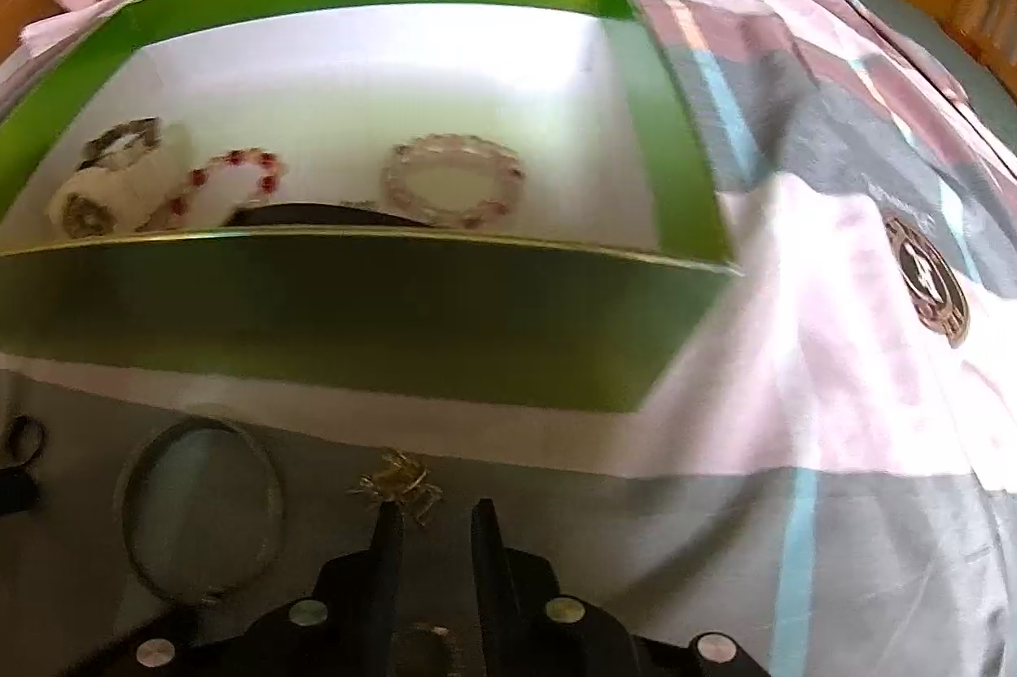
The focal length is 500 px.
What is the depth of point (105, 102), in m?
0.206
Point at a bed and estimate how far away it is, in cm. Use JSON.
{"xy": [850, 430], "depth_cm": 13.5}
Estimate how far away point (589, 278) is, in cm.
9.1
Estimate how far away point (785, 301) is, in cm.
15.4
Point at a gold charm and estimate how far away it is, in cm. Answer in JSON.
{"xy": [398, 482], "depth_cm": 14.1}
